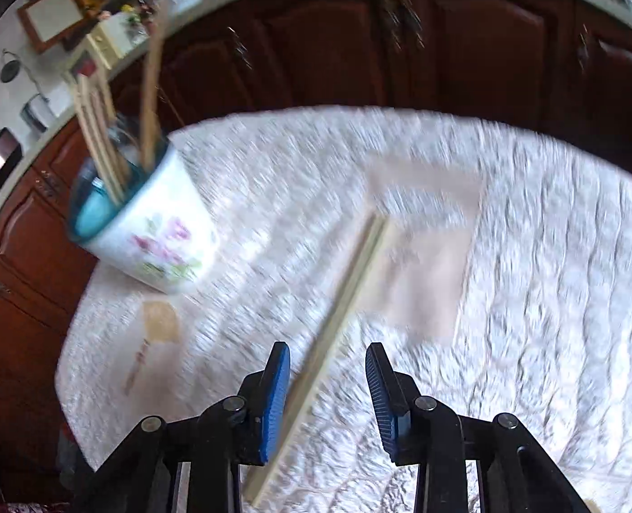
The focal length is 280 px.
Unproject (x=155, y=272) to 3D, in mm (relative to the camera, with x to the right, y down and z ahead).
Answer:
(-138, 11, 211)

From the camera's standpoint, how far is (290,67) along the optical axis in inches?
24.24

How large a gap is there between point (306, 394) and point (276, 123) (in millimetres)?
264

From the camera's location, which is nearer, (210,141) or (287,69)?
(210,141)

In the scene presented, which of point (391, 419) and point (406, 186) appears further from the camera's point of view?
point (406, 186)

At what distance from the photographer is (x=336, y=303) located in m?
0.200

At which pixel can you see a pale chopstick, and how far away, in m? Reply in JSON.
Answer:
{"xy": [355, 277], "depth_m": 0.206}

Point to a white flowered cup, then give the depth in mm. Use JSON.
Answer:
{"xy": [161, 236], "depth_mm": 192}

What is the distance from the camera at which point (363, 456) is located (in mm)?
137

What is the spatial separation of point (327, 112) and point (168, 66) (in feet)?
2.637

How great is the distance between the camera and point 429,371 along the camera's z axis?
0.156 m

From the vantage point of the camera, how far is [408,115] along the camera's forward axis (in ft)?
0.725

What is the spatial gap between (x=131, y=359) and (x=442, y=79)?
0.771 metres

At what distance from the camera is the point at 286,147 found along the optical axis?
0.884 ft

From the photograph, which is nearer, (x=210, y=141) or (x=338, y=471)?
(x=338, y=471)

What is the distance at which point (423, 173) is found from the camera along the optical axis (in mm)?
211

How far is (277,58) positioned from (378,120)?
1.874 feet

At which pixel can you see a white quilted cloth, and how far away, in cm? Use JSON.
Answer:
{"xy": [544, 254], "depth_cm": 16.0}

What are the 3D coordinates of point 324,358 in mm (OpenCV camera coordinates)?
(5, 70, 181)

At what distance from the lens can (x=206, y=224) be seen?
0.243 meters
